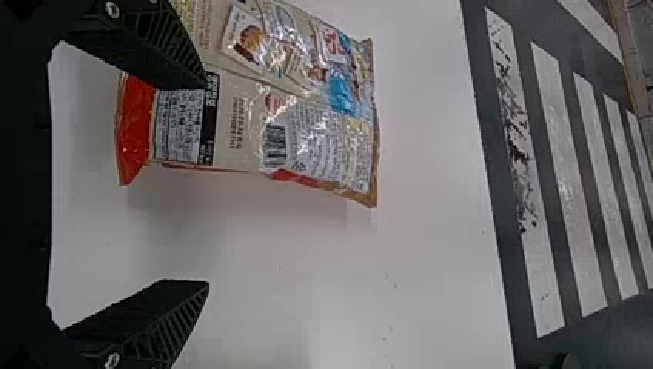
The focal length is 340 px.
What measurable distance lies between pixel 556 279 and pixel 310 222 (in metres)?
2.575

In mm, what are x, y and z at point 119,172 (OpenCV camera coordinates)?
(-129, -6, 202)

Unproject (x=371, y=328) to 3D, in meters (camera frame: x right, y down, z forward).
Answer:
(0.038, 0.137, 0.315)

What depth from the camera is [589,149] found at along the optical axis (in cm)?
321.6

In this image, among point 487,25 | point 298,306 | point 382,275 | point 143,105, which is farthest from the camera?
point 487,25

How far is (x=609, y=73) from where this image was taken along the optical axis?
4.328 m

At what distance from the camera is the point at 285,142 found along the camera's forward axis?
0.237 meters

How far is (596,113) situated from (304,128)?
453.2 centimetres

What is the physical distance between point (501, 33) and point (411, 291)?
2752 millimetres

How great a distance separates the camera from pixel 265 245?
26.9 centimetres

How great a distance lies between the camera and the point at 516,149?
7.456 feet

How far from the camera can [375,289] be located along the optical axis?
0.326 meters

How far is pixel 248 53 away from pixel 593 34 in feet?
18.285

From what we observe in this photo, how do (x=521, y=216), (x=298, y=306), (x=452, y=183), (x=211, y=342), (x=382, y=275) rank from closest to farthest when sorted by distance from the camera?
(x=211, y=342) → (x=298, y=306) → (x=382, y=275) → (x=452, y=183) → (x=521, y=216)

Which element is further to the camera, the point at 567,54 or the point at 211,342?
the point at 567,54

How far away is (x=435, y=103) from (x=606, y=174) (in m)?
3.951

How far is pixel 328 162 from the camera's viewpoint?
0.259 meters

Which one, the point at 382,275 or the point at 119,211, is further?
the point at 382,275

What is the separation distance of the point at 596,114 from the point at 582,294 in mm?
2206

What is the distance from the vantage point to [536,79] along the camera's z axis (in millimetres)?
2748

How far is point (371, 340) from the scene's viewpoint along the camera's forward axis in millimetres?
312

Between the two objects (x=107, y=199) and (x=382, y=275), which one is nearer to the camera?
(x=107, y=199)

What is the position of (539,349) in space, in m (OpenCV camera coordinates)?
(1.226, 0.985, 1.952)
